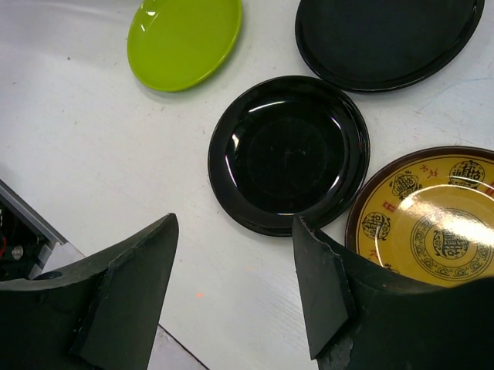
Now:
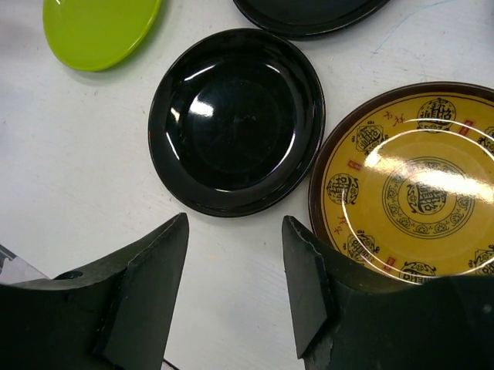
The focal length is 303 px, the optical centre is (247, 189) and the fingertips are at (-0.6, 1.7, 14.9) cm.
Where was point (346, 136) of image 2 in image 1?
[385, 180]
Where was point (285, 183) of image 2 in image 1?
[326, 214]
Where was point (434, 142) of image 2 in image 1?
[462, 197]
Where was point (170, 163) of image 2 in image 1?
[225, 180]
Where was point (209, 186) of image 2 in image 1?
[256, 206]
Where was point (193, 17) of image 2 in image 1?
[259, 58]
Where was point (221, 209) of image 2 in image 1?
[264, 227]
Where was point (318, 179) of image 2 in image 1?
[356, 215]
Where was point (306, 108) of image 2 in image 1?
[351, 151]
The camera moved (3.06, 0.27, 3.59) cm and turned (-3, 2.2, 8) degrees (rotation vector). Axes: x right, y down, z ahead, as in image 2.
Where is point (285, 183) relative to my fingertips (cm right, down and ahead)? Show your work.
In image 1: (326, 214)
Lens distortion: small
With the camera's turn undone = (326, 214) rotated by (3, -2.2, -8) degrees = (315, 188)
Parallax in x = 315 - 285 = 30 px
Pixels from centre = 315 - 247 = 68 px
Depth = (focal length * move right - pixels from centre * move ahead) / parallax = (303 * 3.06 - 68 * 3.59) / 30 = (927.18 - 244.12) / 30 = 683.06 / 30 = 22.8 cm
Right of the camera = (x - centre x) * depth / focal length = (285 - 247) * 22.8 / 303 = 2.9 cm
Down from the camera = (y - centre y) * depth / focal length = (183 - 189) * 22.8 / 303 = -0.5 cm
From the fingertips = (right, down, depth) - fingertips = (2.9, -0.5, 22.8) - (-0.6, 1.7, 14.9) = (3.5, -2.2, 7.9) cm
Between the fingers? no
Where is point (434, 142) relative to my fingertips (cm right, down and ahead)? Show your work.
In image 1: (462, 197)
Lens distortion: small
With the camera's turn undone = (462, 197) rotated by (3, -2.2, -8) degrees = (443, 153)
Parallax in y = 153 - 142 = 11 px
Pixels from centre = 153 - 189 = -36 px
Depth = (focal length * move down - pixels from centre * move ahead) / parallax = (303 * 0.27 - (-36) * 3.59) / 11 = (81.81 - (-129.24)) / 11 = 211.05 / 11 = 19.2 cm
Right of the camera: about 12.0 cm
Down from the camera: about -3.0 cm
From the fingertips = (right, down, depth) - fingertips = (12.0, -3.0, 19.2) - (-0.6, 1.7, 14.9) = (12.6, -4.7, 4.3) cm
Between the fingers? no
